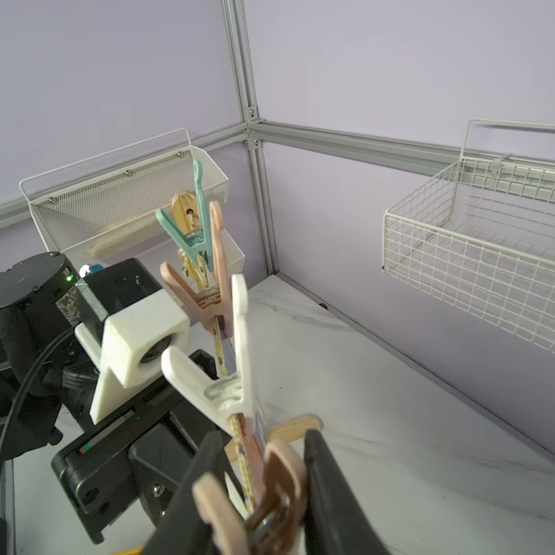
How far away from the fingertips is the teal plastic clothespin? 4.6 inches
